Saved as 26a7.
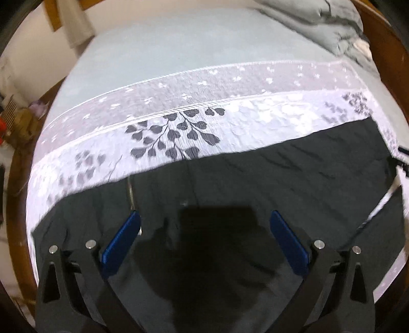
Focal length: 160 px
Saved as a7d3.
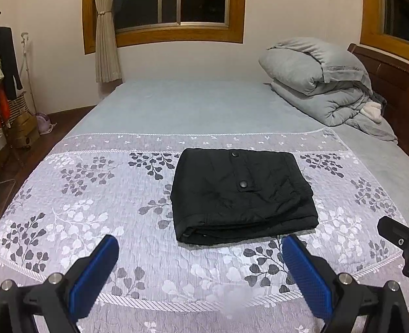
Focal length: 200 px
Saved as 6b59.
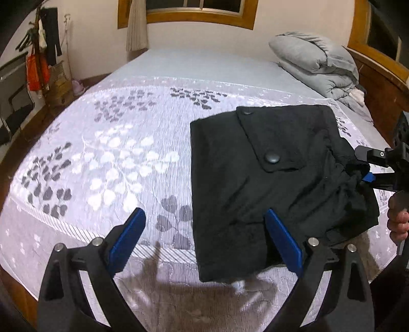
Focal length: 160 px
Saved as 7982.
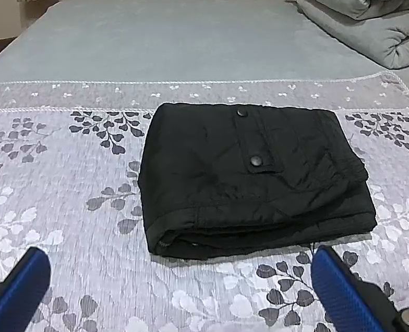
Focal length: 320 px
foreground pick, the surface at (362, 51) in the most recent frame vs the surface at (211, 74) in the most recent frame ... The surface at (211, 74) in the most recent frame
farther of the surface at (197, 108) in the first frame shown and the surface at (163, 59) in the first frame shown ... The surface at (163, 59) in the first frame shown
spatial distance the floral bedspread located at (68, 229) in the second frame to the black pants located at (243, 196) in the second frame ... 41 centimeters
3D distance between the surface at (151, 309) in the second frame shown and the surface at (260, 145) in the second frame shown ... 65 centimeters
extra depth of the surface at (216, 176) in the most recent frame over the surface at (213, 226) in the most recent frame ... 5 centimeters
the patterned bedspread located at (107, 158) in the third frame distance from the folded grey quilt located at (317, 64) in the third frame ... 121 centimeters
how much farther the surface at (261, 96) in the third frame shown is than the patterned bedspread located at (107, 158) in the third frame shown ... 31 centimeters
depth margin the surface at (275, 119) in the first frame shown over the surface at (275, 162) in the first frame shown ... 5 centimeters
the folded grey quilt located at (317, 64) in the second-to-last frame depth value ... 67 centimeters
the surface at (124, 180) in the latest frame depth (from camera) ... 49 centimeters
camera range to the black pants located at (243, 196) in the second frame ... 40 centimeters
